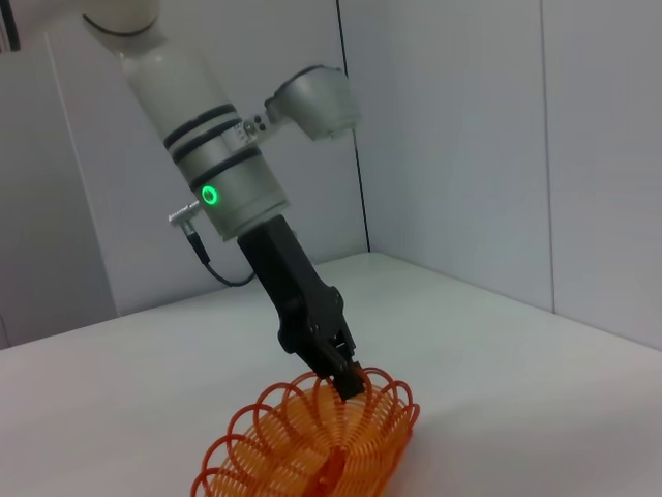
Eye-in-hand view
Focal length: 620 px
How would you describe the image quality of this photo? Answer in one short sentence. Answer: The photo is evenly lit but slightly soft and grainy.
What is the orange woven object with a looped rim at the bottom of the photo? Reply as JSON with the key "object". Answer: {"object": "basket"}
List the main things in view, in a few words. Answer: Robot arm with black gripper, orange basket, white table, pale wall panels, black cable
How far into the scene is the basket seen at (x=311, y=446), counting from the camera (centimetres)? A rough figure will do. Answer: Roughly 47 cm.
